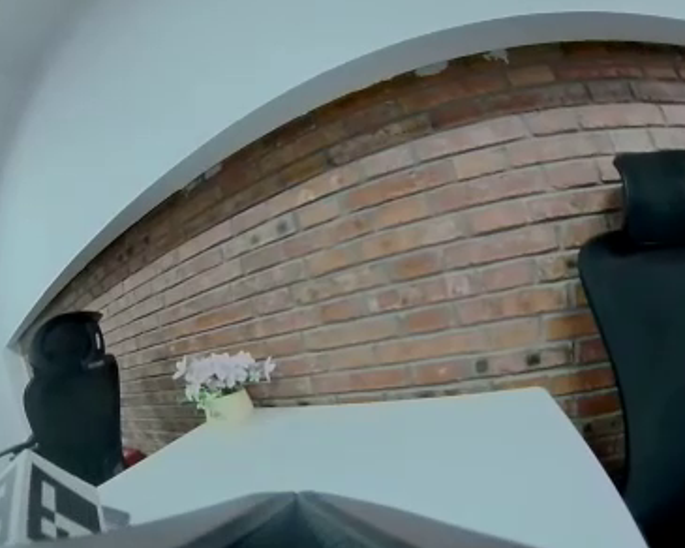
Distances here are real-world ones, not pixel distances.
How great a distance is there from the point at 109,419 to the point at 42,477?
90.8cm

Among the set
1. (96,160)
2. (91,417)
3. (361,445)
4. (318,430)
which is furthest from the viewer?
(96,160)

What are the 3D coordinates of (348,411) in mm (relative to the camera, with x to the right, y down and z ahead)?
(19, 296, 566)

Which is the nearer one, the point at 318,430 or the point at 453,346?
the point at 318,430

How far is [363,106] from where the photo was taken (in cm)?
66.2

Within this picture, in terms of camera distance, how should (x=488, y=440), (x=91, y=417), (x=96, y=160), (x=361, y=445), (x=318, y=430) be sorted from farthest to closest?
1. (x=96, y=160)
2. (x=91, y=417)
3. (x=318, y=430)
4. (x=361, y=445)
5. (x=488, y=440)

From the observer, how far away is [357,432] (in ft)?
1.519

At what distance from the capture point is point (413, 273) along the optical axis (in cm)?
62.6

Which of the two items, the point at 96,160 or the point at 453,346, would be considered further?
the point at 96,160

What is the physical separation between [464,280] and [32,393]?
1.030m

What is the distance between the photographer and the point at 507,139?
22.55 inches

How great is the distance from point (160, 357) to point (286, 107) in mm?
900

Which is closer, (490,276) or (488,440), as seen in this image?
(488,440)

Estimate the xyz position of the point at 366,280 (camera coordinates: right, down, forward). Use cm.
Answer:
(5.6, 1.4, 65.6)

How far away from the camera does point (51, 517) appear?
0.187 feet

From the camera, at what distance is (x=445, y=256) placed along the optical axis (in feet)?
1.991

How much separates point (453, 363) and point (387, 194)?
0.394 meters

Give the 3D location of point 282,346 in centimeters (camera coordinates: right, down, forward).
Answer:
(-15.7, 18.8, 71.6)

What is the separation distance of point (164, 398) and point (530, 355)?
1177 mm

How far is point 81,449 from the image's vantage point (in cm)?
47.6

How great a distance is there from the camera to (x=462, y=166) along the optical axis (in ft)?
1.971

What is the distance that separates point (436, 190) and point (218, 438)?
0.727 m

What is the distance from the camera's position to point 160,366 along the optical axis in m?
0.874
